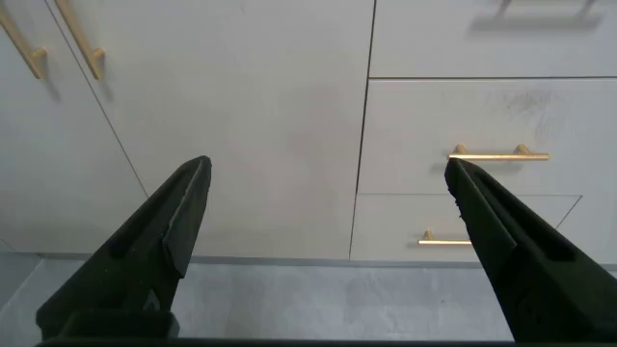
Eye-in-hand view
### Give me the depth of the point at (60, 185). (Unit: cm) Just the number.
66.6

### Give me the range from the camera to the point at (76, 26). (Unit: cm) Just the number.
41.7

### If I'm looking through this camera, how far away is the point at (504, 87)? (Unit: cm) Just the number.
44.9

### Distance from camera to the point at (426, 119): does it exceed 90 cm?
No

